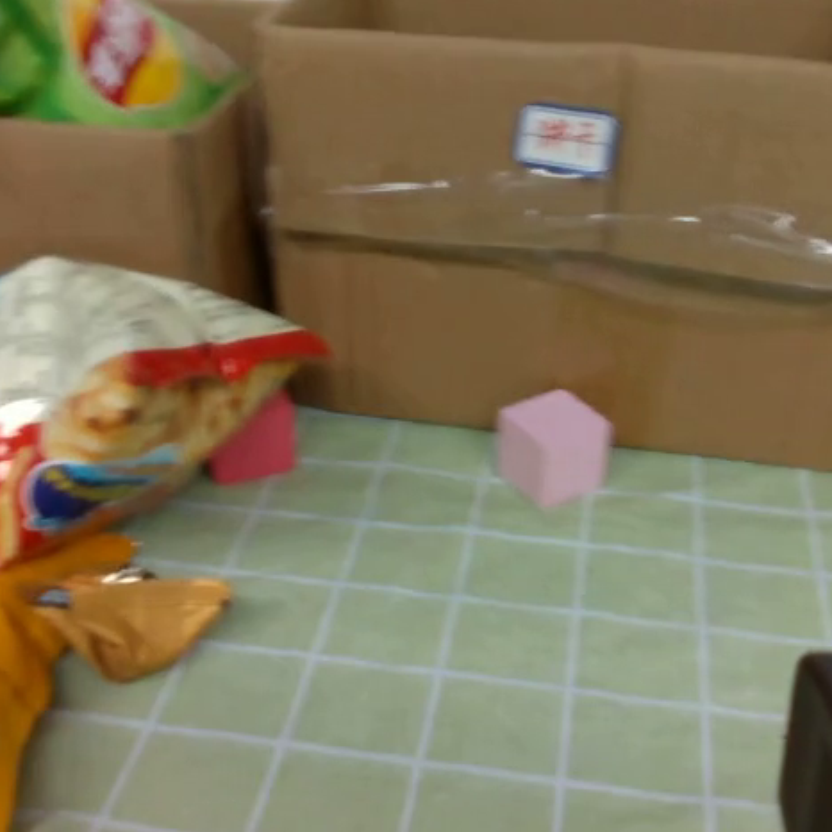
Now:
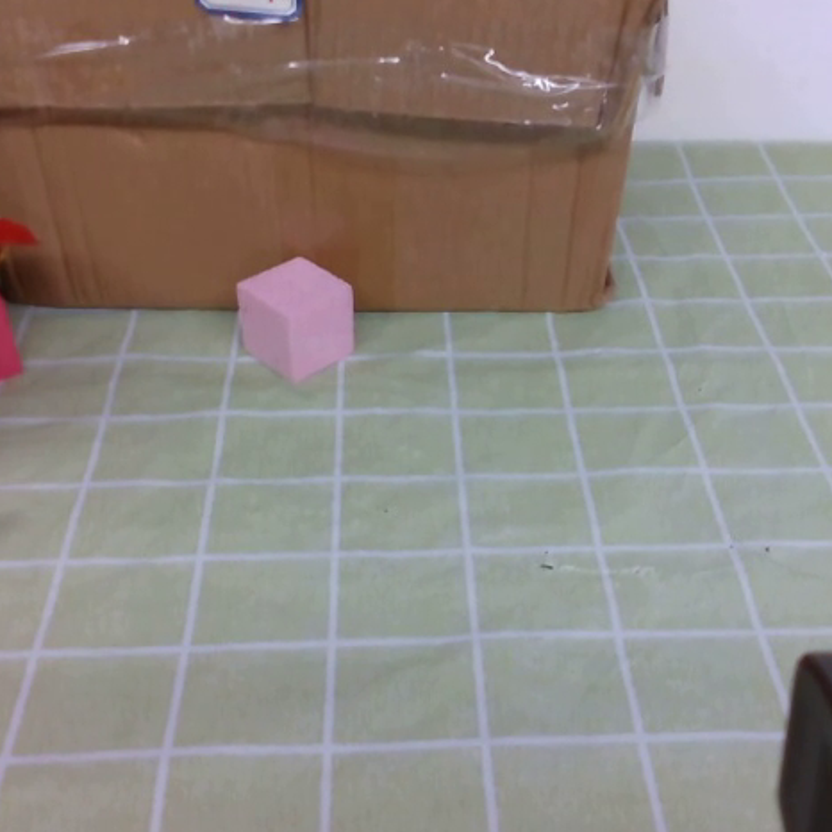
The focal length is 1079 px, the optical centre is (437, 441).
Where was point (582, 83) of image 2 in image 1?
out of view
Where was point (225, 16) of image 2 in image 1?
[537, 169]
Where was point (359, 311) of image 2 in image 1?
[612, 446]
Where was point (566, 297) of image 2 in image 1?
[827, 457]
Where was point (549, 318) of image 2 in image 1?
[805, 475]
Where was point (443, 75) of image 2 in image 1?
[738, 237]
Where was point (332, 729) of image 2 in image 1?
out of view
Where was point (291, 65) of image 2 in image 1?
[591, 216]
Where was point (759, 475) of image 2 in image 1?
out of view
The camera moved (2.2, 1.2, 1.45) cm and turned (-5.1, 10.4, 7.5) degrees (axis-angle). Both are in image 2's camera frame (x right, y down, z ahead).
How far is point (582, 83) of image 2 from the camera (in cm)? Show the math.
Match in image 1: out of view, so can't triangulate
Estimated depth ≈ 43.0 cm
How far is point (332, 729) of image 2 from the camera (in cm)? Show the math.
Match in image 1: out of view, so can't triangulate
Estimated depth ≈ 34.4 cm
